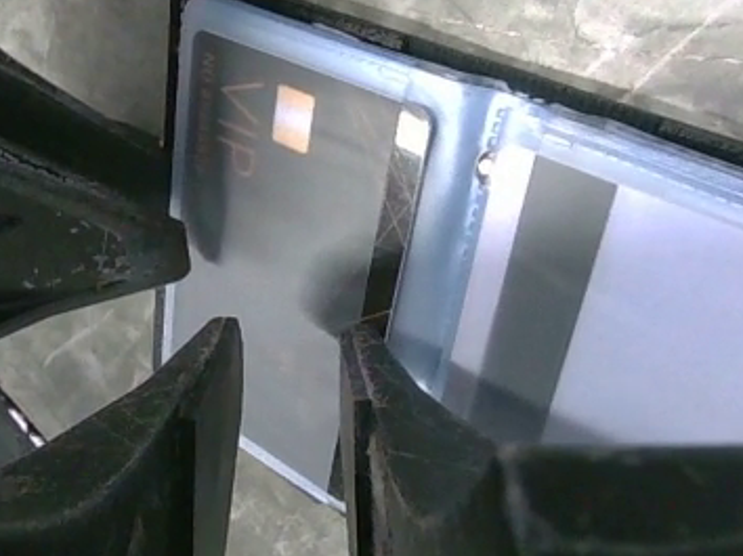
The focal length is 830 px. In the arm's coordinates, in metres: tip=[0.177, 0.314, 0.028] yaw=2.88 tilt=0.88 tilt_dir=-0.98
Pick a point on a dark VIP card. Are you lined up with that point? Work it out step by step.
Dark VIP card: pixel (303, 162)
Spot straight below the gripper: (346, 308)
Error right in the picture ~ -0.009 m
Error up in the picture ~ 0.027 m
Picture right, in the arm's axes = (cos(yaw), sin(yaw)) = (cos(2.88), sin(2.88)) = (-0.966, 0.259)
Picture up, in the arm's axes = (-sin(yaw), cos(yaw)) = (-0.259, -0.966)
Move = error right * picture right + error up * picture up = -0.009 * (-0.966, 0.259) + 0.027 * (-0.259, -0.966) = (0.002, -0.028) m
Target = tip + move = (0.177, 0.314) + (0.002, -0.028) = (0.179, 0.286) m
Length of the move = sqrt(0.002**2 + (-0.028)**2) = 0.028 m
Lined up (within 0.02 m)? 0.028 >= 0.02, so no
